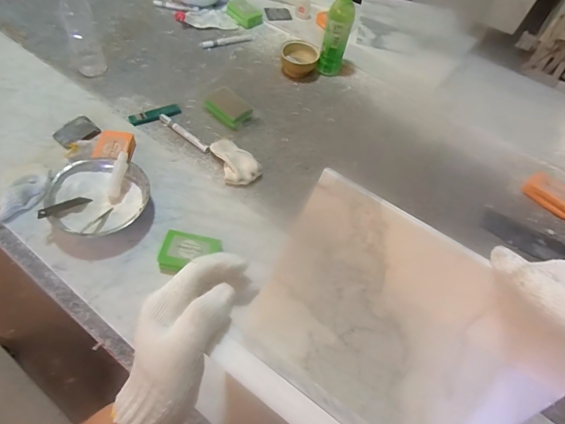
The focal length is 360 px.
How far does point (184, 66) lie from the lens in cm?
89.3

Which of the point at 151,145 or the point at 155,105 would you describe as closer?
the point at 151,145

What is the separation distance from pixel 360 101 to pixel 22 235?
776 mm

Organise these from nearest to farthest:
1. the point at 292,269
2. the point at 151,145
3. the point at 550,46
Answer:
the point at 292,269 → the point at 151,145 → the point at 550,46

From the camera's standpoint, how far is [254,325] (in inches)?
19.98

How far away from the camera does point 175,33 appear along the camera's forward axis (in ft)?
3.135

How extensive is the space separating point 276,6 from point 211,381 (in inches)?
40.45

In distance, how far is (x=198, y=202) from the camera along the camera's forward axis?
0.662m

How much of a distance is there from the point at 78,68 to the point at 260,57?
1.444ft

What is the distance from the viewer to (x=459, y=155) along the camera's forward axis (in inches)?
33.59

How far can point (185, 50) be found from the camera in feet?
3.030

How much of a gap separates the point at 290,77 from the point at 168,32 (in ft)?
1.183

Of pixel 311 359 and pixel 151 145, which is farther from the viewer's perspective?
pixel 151 145

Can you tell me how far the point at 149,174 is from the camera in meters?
0.690

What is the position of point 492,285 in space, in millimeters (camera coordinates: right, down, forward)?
(197, 69, 354)

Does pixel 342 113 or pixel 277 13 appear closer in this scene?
pixel 342 113

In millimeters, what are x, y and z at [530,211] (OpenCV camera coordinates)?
(498, -2, 757)

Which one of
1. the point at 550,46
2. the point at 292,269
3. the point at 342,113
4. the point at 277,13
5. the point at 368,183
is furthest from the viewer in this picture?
the point at 550,46

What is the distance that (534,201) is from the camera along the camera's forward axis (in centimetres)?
77.1

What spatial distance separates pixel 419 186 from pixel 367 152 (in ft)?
0.448

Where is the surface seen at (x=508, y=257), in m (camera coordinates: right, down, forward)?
(0.202, 0.040, 0.336)

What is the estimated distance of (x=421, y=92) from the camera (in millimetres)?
1010

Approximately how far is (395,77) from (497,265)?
789 mm
